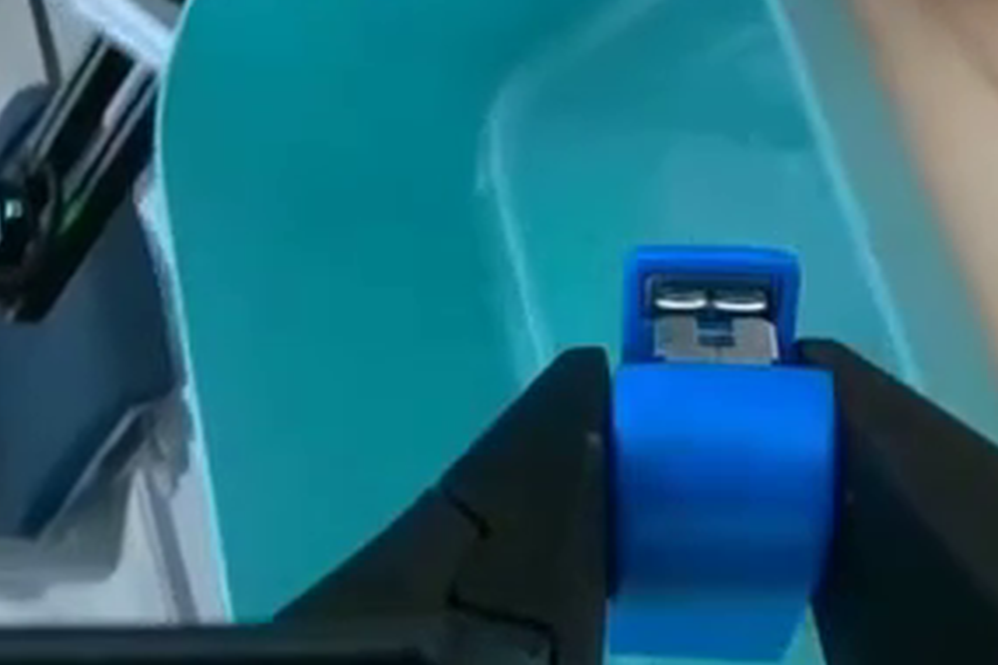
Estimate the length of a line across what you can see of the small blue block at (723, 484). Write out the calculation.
Physical size ~ 3.5 cm
Edge pixels: (723, 250), (723, 659)
Size in pixels = 659 - 250 = 409 px
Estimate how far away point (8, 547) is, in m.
1.288
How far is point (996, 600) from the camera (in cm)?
6.1
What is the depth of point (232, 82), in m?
0.329
